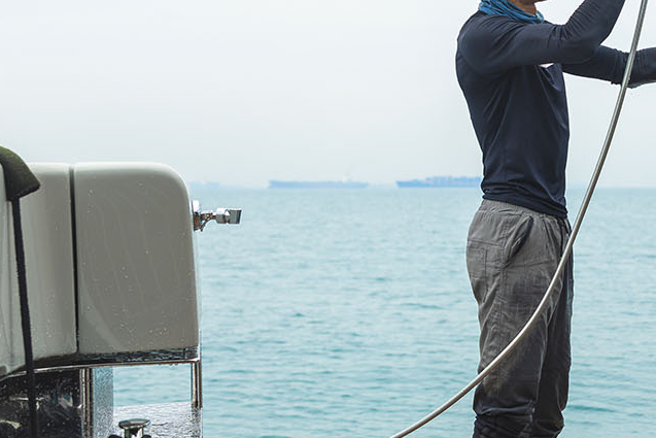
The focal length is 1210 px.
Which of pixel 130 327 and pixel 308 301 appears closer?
pixel 130 327

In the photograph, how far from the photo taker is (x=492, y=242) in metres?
2.76

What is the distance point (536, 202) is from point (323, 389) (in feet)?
48.4

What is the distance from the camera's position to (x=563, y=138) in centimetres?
284

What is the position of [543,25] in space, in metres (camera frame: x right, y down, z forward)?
(0.48, -0.44, 2.68)

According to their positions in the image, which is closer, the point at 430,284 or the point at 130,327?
the point at 130,327

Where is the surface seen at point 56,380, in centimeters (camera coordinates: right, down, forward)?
(-43, 26, 205)

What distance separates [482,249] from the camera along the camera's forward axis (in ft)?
9.13

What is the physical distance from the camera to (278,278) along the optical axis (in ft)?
111

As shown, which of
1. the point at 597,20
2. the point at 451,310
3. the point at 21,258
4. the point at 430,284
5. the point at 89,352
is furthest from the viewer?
the point at 430,284

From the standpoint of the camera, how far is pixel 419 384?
1759cm

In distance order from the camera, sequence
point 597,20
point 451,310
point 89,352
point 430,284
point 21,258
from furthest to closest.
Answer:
point 430,284 → point 451,310 → point 597,20 → point 89,352 → point 21,258

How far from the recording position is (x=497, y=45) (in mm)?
2718

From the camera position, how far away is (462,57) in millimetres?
2818

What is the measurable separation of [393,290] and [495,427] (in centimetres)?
2871

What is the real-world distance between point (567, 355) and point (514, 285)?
33 centimetres

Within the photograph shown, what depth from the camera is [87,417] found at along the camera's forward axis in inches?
83.4

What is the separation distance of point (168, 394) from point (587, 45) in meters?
8.91

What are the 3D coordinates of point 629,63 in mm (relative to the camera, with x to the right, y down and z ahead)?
(694, -361, 2723)

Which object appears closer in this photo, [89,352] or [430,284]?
[89,352]

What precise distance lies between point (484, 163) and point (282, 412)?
1277 centimetres

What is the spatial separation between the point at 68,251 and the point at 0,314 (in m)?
0.37

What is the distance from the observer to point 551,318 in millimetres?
2821
